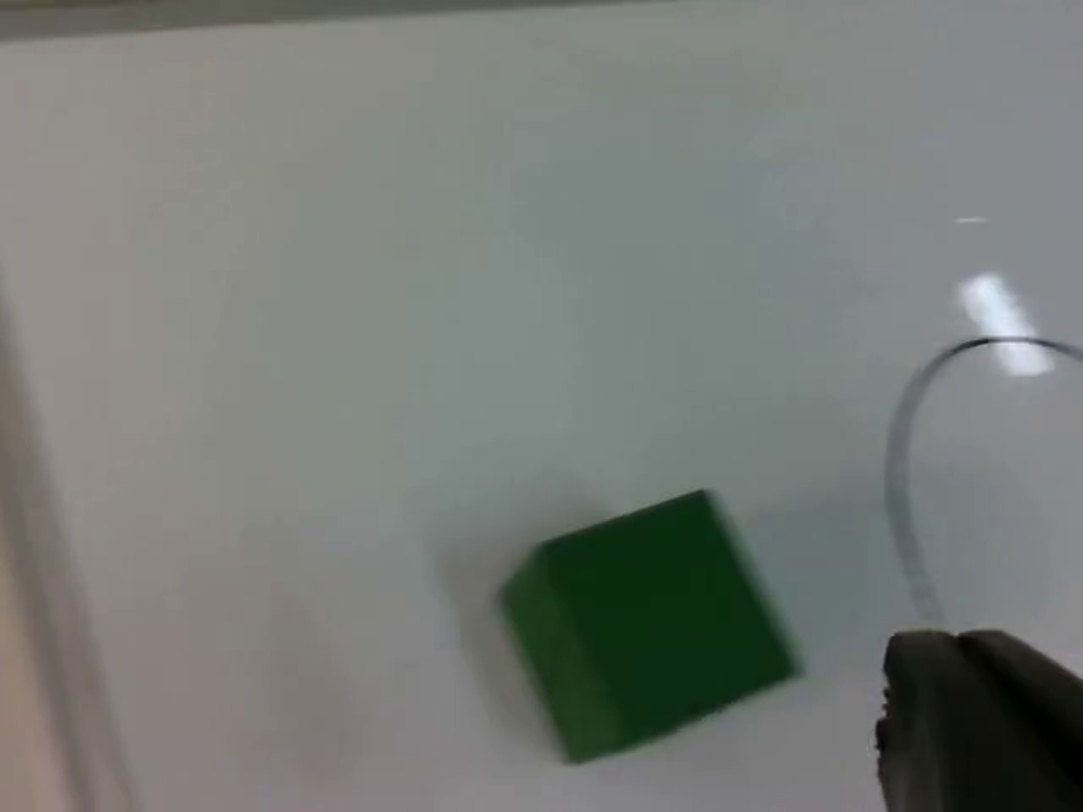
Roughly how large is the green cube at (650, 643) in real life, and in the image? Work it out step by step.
Physical size ≈ 4.9 cm
Edge pixels: (596, 525), (687, 723)
Size in the image = sqrt((687 - 596)^2 + (723 - 525)^2) = 218 px
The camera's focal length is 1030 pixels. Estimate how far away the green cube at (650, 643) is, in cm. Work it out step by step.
Depth = focal length * physical size / size in the image = 1030 * 4.9 / 218 = 23.2 cm
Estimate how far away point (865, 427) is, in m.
0.349
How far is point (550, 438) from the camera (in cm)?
31.4
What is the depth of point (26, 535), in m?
0.261
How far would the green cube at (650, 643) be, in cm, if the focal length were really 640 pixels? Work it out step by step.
Depth = focal length * physical size / size in the image = 640 * 4.9 / 218 = 14.4 cm
